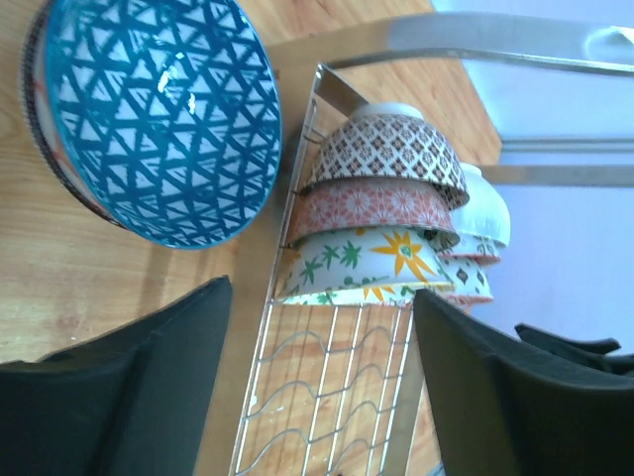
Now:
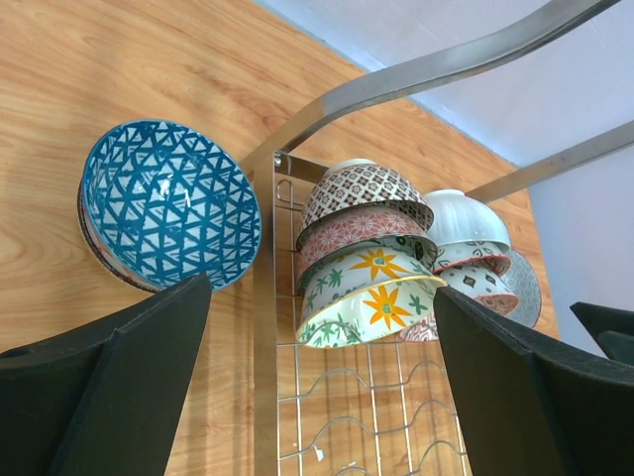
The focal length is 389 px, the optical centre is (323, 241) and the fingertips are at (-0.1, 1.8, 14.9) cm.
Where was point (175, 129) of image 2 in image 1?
out of view
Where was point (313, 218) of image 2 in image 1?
[343, 171]
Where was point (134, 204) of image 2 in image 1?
[108, 76]
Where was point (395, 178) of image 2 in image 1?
[450, 152]
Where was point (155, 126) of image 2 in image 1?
out of view
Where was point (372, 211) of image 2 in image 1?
[414, 187]
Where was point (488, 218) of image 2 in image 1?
[501, 213]
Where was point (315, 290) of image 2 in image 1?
[321, 259]
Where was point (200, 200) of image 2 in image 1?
[202, 96]
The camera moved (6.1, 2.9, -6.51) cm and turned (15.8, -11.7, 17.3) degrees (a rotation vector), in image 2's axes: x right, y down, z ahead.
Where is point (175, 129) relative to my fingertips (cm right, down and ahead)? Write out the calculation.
In image 1: out of view, so can't triangulate
Depth ≈ 25.8 cm
Right of the camera = (x − centre x) × depth / focal length = (175 − 323) × 25.8 / 389 = -9.8 cm
Down from the camera = (y − centre y) × depth / focal length = (129 − 241) × 25.8 / 389 = -7.4 cm
Offset = (right, down, depth) − fingertips = (-9.8, -7.4, 25.8) − (-0.1, 1.8, 14.9) = (-9.7, -9.2, 10.9) cm
Would the fingertips close on that exact spot? no
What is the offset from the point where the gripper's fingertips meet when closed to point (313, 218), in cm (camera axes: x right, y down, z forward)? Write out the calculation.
In image 1: (343, 171)
Lens distortion: small
Corrected for the turn = (343, 171) rotated by (-15.8, 11.7, -17.3) degrees = (417, 262)
Disparity in x = 417 − 313 = 104 px
Pixels from centre = 417 − 323 = 94 px
Depth = (focal length × move right − pixels from centre × move ahead) / disparity = (389 × 6.1 − 94 × (-6.51)) / 104 = (2372.9 − (-611.94)) / 104 = 2984.84 / 104 = 28.7 cm
Right of the camera = (x − centre x) × depth / focal length = (313 − 323) × 28.7 / 389 = -0.7 cm
Down from the camera = (y − centre y) × depth / focal length = (218 − 241) × 28.7 / 389 = -1.7 cm
Offset = (right, down, depth) − fingertips = (-0.7, -1.7, 28.7) − (-0.1, 1.8, 14.9) = (-0.6, -3.5, 13.8) cm
Would the fingertips close on that exact spot? no
